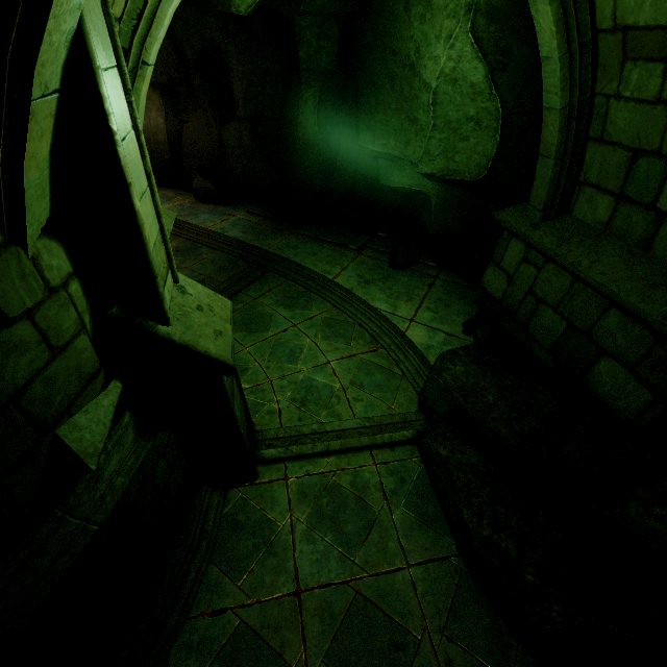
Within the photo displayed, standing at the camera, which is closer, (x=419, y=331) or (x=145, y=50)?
(x=145, y=50)

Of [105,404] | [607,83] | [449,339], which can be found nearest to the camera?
[105,404]

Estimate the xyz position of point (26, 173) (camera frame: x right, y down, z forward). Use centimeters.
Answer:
(-141, -73, 153)

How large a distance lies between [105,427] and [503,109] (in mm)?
6134

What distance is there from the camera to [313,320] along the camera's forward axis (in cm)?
686

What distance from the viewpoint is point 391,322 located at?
656cm

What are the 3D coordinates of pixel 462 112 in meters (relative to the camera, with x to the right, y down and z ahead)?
(2.05, -3.52, 5.30)

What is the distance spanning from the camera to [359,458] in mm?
4594

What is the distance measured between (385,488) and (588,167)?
5.37 m

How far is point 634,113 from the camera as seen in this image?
12.9ft

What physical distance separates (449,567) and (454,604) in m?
0.33

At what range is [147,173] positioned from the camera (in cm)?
241

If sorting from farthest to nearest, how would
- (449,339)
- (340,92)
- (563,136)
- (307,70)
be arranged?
(340,92)
(307,70)
(449,339)
(563,136)

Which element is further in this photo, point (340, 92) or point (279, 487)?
point (340, 92)

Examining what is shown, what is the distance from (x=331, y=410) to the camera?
5.18 metres

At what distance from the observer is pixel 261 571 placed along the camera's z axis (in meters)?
3.51

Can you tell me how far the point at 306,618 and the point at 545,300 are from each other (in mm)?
5609

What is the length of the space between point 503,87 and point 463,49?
765mm

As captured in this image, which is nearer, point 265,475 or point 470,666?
point 470,666

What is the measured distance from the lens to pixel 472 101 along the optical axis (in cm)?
504

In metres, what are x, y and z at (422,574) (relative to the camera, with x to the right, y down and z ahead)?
(0.96, 2.61, 3.61)

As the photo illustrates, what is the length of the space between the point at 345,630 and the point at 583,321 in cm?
508

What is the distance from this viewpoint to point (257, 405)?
16.8ft
